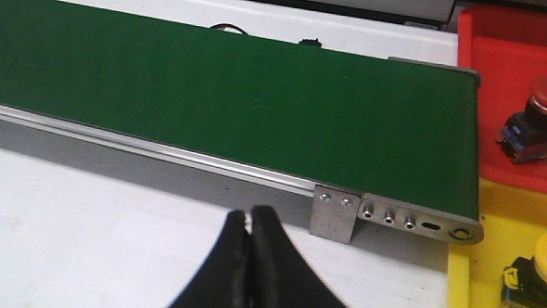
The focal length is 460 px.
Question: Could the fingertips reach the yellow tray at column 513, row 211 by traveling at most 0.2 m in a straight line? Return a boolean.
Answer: False

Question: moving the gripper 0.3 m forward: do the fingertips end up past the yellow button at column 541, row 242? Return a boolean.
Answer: True

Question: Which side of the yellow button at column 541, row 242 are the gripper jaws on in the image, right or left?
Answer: Left.

